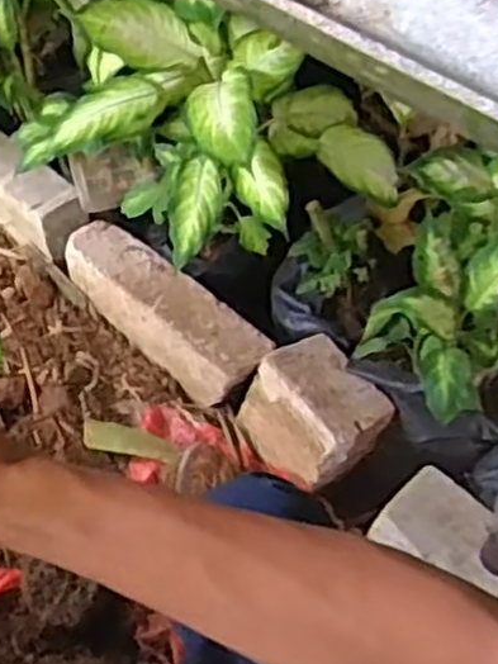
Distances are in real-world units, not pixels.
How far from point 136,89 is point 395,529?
1.710 ft

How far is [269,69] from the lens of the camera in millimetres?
905

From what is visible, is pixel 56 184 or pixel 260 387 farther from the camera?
pixel 56 184

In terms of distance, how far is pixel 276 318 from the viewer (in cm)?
110.5

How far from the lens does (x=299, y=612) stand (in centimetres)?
42.4

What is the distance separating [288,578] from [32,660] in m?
0.568

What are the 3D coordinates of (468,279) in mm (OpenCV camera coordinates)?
(224, -55, 936)

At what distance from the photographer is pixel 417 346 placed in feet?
3.269

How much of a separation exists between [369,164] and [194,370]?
31.8 centimetres

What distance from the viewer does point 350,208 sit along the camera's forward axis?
1073 millimetres

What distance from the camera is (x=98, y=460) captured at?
107.3 cm

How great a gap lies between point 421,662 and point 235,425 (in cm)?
66.6

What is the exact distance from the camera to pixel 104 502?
42.6 centimetres

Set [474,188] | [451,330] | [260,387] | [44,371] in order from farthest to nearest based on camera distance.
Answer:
[44,371] → [260,387] → [451,330] → [474,188]

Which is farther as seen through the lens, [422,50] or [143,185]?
[143,185]

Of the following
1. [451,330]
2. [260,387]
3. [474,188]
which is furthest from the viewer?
[260,387]

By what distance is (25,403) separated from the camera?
3.651 ft

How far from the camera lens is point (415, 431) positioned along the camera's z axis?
1.006m

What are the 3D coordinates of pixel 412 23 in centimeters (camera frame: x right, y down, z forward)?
(7.2, -13.7, 39.8)

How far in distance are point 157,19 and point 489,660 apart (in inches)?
27.22

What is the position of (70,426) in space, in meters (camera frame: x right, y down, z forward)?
(-0.224, 0.118, 1.092)

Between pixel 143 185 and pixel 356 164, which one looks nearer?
pixel 356 164

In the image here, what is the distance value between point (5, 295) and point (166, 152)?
0.307 meters
